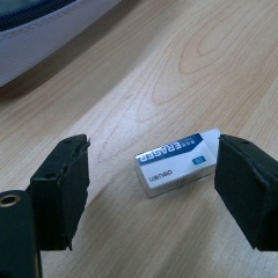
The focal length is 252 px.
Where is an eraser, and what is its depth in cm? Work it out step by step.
Pixel: (177, 161)
Endpoints: (174, 141), (189, 182)
Span in pixels = sqrt((189 - 174)^2 + (182 - 141)^2) = 44 px
Real span ≈ 2.0 cm
Distance from the camera = focal length * real span / span in pixels = 252 * 2.0 / 44 = 11.5 cm
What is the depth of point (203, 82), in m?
0.150
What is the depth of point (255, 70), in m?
0.155
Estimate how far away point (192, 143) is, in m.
0.116
